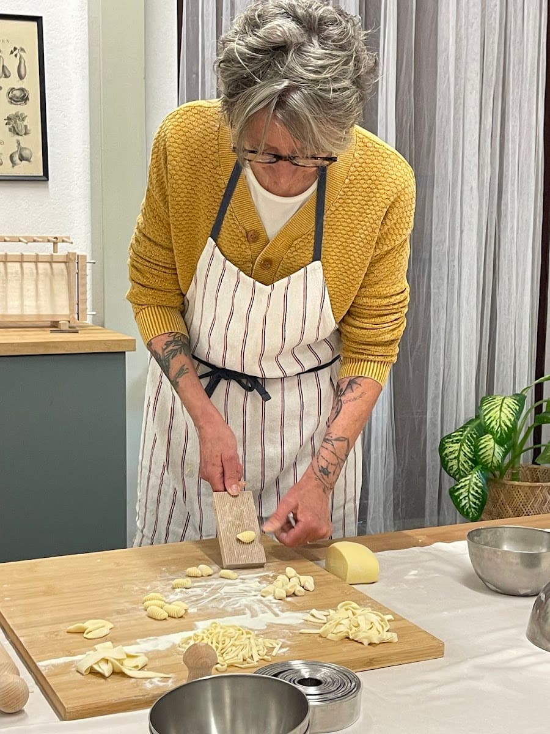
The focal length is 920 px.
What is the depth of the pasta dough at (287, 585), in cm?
124.6
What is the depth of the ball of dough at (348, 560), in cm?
130.4
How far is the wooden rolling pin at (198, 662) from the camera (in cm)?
90.9
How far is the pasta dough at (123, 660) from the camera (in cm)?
99.6
